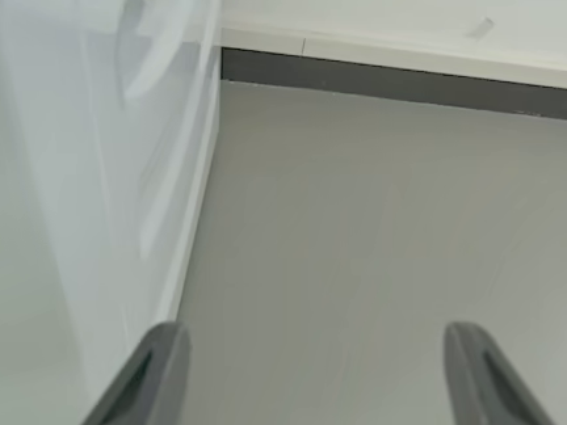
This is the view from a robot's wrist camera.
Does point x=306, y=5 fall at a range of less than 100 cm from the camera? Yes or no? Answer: Yes.
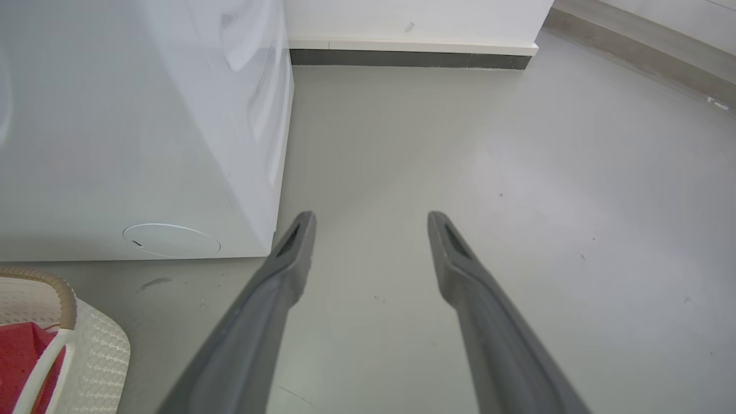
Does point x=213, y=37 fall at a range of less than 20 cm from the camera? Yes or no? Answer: No.
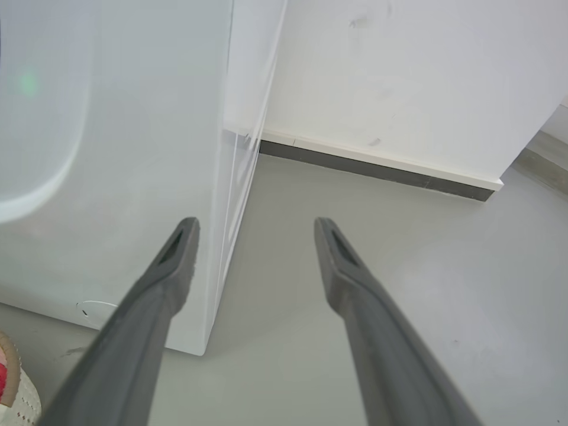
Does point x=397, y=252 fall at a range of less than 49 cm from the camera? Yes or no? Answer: No.
